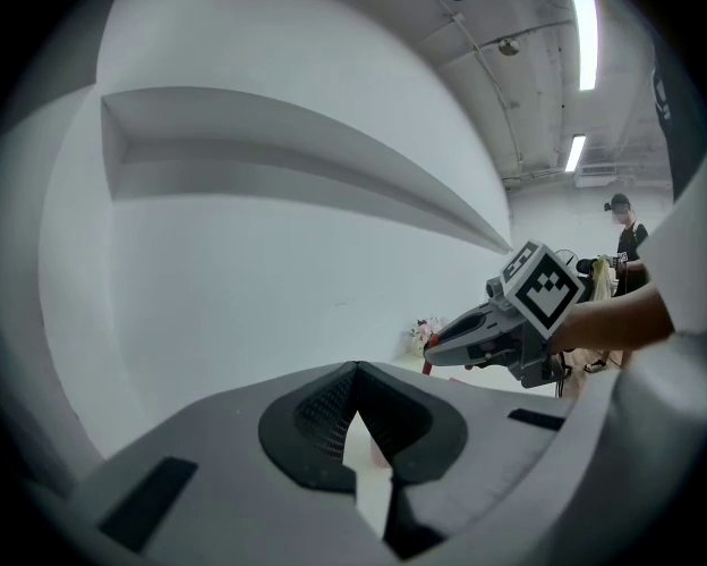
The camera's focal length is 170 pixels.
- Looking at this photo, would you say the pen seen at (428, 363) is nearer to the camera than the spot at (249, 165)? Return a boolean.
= True
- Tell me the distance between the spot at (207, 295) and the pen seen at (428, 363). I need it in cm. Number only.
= 42.9
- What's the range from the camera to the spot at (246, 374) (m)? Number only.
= 0.348
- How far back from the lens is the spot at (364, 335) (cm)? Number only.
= 56.3
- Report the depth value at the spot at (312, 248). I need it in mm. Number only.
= 442
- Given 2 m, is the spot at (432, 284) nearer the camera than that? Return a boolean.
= True
